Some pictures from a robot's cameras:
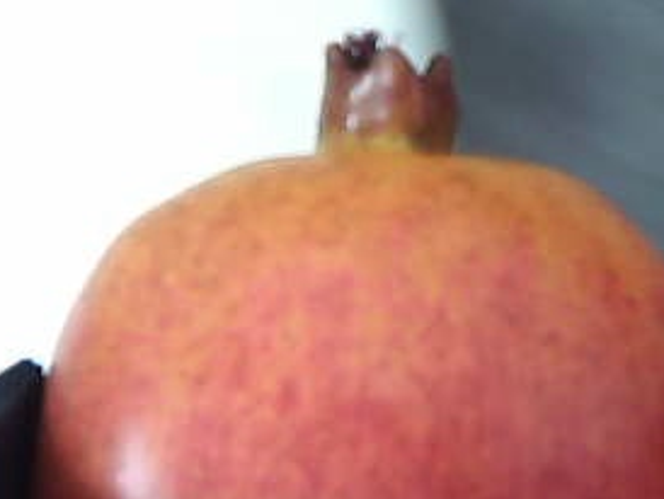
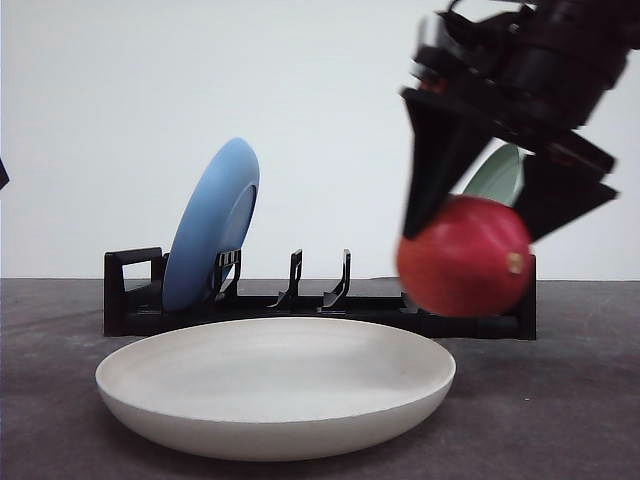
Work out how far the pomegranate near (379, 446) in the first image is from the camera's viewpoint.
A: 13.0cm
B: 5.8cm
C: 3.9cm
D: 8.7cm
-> D: 8.7cm
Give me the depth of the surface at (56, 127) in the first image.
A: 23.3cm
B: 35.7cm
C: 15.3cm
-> A: 23.3cm
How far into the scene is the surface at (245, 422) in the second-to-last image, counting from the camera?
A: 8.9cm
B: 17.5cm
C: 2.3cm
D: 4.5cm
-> A: 8.9cm
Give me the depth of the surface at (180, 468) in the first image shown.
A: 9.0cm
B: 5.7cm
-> A: 9.0cm
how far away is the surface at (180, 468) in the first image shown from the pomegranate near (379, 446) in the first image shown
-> 1.6cm.
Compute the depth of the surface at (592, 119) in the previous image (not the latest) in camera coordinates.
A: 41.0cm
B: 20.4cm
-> B: 20.4cm
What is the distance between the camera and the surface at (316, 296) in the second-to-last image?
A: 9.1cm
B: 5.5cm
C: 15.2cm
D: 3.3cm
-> A: 9.1cm
